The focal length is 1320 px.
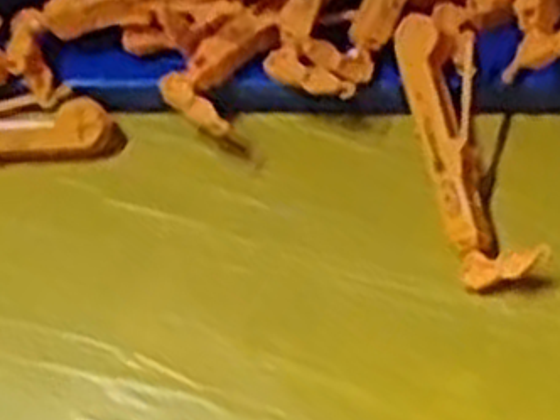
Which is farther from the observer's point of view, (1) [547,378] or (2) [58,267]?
(2) [58,267]

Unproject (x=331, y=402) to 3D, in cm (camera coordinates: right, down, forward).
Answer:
(1.6, 5.9, 40.7)

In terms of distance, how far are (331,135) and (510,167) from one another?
6.4cm

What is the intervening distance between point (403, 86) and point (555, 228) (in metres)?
0.071

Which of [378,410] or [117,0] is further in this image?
[117,0]

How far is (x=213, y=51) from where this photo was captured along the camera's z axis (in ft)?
1.492

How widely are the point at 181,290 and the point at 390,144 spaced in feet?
0.298

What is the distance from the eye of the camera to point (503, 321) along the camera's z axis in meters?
0.417

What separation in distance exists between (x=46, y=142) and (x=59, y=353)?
7.7 centimetres

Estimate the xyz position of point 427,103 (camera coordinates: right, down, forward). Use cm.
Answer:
(5.0, -3.6, 44.1)

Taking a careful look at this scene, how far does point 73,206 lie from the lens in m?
0.459

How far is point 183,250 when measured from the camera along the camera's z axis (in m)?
0.445

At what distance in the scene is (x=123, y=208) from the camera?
1.499 ft

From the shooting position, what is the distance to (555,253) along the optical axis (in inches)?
16.95

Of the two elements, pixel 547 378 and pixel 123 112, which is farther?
pixel 123 112

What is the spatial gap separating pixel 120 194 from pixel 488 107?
0.133 metres

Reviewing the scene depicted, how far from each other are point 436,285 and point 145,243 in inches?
3.89

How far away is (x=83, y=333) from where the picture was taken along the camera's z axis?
0.429m

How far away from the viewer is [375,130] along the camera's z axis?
0.467 meters

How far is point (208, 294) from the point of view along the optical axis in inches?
17.06

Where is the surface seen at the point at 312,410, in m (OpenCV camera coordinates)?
(0.010, 0.061, 0.406)
